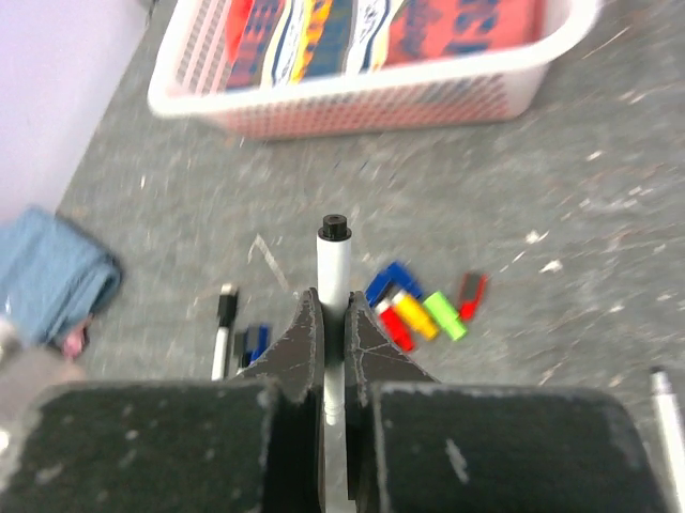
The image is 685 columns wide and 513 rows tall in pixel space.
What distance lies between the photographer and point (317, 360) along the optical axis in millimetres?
88

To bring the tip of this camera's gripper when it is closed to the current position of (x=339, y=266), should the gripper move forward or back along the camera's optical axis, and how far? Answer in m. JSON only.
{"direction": "back", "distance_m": 0.032}

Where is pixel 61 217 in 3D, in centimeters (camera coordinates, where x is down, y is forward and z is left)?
(-5.3, 54.7, 37.1)

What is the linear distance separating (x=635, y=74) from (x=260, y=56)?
30.0cm

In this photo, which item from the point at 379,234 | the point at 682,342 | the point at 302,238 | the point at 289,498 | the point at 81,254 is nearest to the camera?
the point at 289,498

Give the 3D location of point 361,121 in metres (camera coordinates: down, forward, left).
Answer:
(-0.119, 0.362, -0.016)

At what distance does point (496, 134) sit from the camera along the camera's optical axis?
0.338 meters

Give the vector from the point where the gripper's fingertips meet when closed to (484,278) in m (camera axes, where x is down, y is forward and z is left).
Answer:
(-0.002, 0.146, -0.102)

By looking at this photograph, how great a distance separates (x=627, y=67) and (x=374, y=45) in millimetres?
194

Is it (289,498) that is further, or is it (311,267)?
(311,267)

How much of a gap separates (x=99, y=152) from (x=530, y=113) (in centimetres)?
53.6

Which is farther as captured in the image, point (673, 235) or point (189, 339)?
point (189, 339)

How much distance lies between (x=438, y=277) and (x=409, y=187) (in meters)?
0.084

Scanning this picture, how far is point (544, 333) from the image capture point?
27.5cm

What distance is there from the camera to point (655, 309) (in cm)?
25.5

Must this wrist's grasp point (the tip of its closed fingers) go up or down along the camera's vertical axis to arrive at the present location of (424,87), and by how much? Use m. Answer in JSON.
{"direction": "up", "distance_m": 0.133}

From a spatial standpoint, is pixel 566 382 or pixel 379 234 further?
pixel 379 234

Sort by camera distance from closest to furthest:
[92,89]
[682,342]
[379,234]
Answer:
[682,342] < [379,234] < [92,89]

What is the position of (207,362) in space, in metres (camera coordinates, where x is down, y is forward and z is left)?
(0.094, 0.374, 0.121)

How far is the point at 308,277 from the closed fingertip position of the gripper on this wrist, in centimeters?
21.5

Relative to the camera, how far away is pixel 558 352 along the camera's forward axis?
0.879ft

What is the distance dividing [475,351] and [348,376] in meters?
0.231

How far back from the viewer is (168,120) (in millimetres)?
524

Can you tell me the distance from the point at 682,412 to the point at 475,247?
0.154 metres

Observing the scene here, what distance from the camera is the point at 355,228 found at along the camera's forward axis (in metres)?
0.360

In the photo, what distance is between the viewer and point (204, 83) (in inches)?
15.71

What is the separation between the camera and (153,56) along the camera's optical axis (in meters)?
0.594
